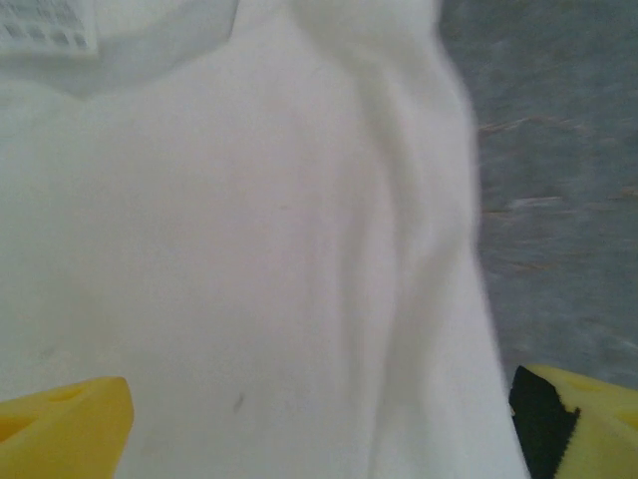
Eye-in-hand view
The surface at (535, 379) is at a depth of 83 millimetres.
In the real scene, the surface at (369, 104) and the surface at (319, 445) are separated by 134 millimetres, point to point.
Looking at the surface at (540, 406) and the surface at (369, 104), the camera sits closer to the surface at (540, 406).
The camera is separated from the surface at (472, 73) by 172 millimetres.
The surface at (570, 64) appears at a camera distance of 194 millimetres.
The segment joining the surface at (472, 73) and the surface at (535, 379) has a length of 138 millimetres.
